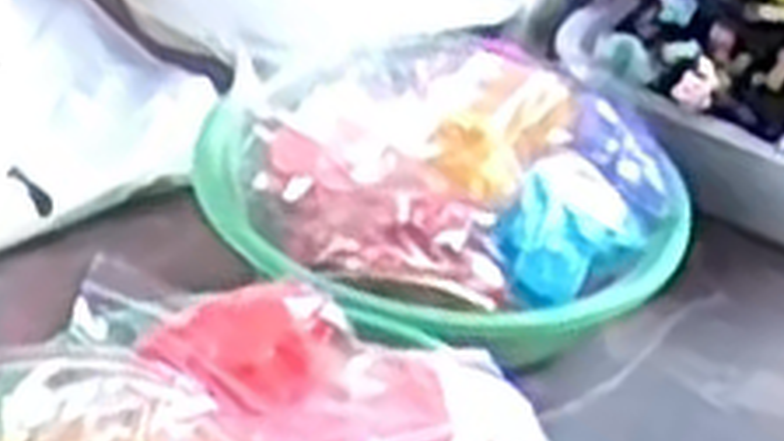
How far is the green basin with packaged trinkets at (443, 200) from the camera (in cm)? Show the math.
Endpoints: (205, 117), (680, 268)
True size ≈ 24.3 cm
Apparent size = sqrt((680 - 205)^2 + (268 - 117)^2) = 498 px
Focal length ≈ 1980 px
Depth = focal length * true size / apparent size = 1980 * 24.3 / 498 = 96.6 cm
